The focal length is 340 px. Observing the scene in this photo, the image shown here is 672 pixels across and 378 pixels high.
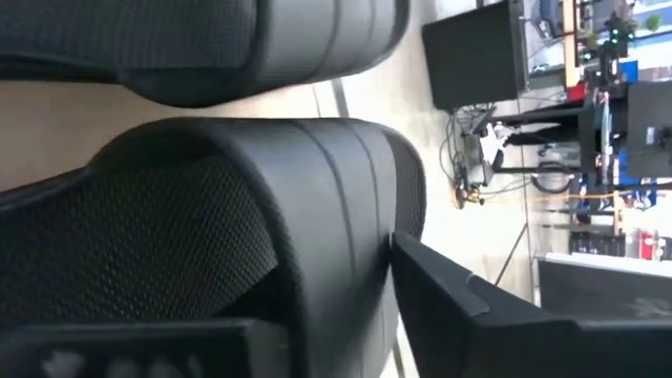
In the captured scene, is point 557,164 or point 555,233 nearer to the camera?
point 557,164

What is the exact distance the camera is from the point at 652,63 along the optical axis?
3.381 metres

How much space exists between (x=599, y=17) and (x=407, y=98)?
62.01 inches

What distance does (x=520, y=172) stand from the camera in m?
3.288

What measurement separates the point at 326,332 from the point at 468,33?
8.564ft

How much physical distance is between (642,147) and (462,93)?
4.701 ft

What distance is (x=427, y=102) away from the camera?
2.512 metres

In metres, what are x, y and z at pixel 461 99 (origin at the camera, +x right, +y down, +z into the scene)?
(0.905, -0.647, 2.465)

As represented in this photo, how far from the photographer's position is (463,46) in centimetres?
232.6

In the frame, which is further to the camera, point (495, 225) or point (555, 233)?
point (555, 233)

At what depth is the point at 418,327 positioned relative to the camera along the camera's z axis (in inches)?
3.26

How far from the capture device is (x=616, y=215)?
14.545ft

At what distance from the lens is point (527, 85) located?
2.474m

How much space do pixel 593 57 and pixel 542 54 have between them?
449 mm

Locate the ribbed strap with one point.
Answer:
[316,210]

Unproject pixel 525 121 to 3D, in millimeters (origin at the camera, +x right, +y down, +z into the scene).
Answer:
(1829, -653, 3286)

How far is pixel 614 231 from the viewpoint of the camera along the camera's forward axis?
4.506 meters

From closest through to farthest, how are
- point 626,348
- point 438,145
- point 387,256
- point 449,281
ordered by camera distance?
point 626,348 → point 449,281 → point 387,256 → point 438,145
